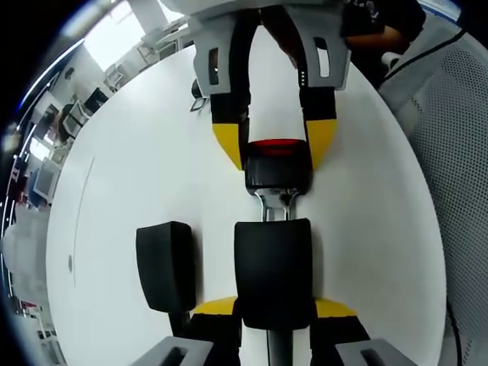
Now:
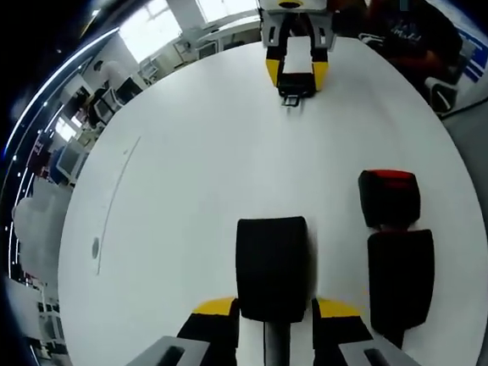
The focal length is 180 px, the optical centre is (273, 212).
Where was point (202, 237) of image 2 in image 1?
[129, 236]
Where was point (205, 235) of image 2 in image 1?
[131, 235]
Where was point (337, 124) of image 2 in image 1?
hidden
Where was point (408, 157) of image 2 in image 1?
hidden
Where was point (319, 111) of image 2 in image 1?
hidden
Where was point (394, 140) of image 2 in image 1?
hidden
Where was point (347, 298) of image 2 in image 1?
hidden
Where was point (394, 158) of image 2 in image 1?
hidden
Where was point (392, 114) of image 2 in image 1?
hidden
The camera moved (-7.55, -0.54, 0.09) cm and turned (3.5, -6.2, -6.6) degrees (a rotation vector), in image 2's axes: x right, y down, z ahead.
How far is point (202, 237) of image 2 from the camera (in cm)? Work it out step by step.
Match in image 1: (129, 236)
Lens distortion: too large to triangulate
Depth ≈ 16.8 cm
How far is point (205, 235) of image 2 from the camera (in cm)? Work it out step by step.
Match in image 1: (131, 235)
Lens distortion: too large to triangulate
Depth ≈ 16.8 cm
